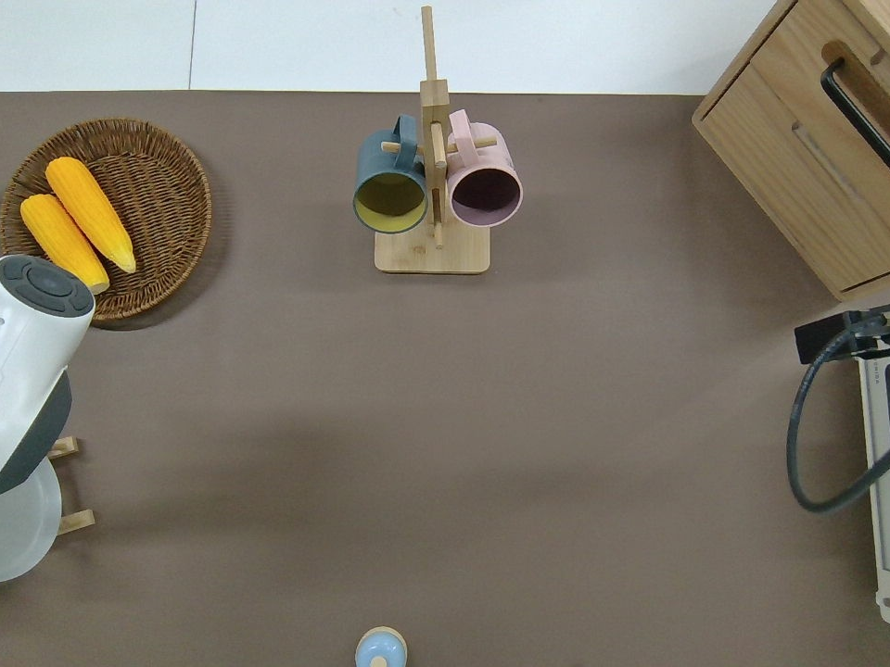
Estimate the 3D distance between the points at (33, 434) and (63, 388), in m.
0.050
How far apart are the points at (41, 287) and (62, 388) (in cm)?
7.7
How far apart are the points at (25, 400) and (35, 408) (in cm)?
0.9
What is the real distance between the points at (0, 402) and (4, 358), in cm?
3.1
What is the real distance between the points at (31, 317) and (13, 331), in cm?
1.4
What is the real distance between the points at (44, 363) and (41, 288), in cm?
5.6
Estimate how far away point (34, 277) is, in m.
0.476
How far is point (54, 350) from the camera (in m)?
0.472
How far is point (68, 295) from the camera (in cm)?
48.6
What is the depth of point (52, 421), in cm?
46.5
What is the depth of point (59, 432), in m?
0.473
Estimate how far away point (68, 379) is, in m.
0.499
